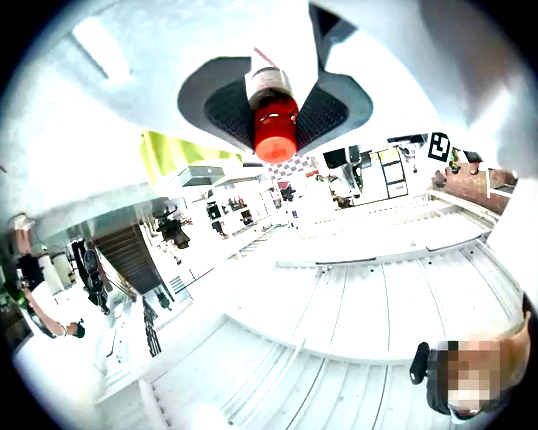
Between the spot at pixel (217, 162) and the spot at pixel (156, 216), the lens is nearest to the spot at pixel (217, 162).
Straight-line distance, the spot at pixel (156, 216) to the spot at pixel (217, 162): 3.23 meters.
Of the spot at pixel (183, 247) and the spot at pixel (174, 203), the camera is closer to the spot at pixel (174, 203).
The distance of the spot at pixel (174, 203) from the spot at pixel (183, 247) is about 1.22 meters.
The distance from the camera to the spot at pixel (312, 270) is 2.87 meters.
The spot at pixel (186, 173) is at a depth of 0.56 meters.
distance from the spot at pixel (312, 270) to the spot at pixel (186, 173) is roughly 3.11 meters
